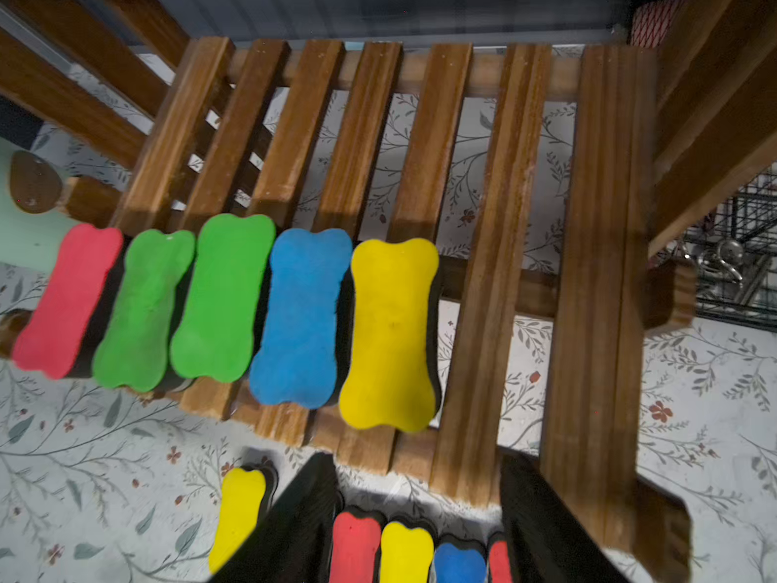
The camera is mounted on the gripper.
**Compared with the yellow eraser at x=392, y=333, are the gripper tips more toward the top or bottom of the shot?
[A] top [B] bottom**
B

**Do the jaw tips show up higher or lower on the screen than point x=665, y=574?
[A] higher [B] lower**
A

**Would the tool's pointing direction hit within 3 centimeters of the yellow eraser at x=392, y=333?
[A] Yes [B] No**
A

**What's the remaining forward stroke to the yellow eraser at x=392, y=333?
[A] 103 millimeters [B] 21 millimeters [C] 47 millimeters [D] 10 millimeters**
C

